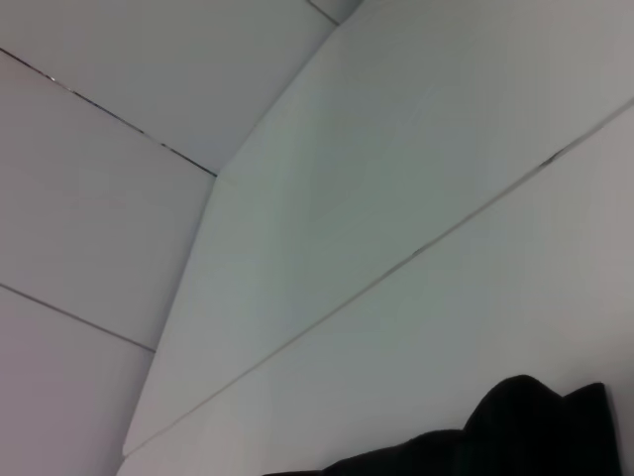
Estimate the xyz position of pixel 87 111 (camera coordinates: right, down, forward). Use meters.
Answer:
(-0.426, -0.231, 1.094)

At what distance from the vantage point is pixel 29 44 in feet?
3.36

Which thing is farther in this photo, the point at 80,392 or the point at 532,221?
the point at 80,392

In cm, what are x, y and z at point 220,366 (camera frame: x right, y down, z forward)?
(-11.5, 14.2, 67.3)

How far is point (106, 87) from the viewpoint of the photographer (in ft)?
3.55

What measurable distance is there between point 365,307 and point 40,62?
863mm

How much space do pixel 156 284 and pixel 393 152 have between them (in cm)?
61.4

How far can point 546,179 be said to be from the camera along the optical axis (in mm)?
356

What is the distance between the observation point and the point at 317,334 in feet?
1.67

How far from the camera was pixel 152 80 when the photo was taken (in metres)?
1.07

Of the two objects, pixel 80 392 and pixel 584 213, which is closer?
pixel 584 213

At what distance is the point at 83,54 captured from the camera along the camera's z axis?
1.04 metres

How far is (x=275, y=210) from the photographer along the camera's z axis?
0.78 meters

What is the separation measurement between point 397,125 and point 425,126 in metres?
0.06

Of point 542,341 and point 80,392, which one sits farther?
point 80,392

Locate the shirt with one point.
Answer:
(535, 427)

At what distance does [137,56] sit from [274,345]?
0.68 metres

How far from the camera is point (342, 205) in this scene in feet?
1.97
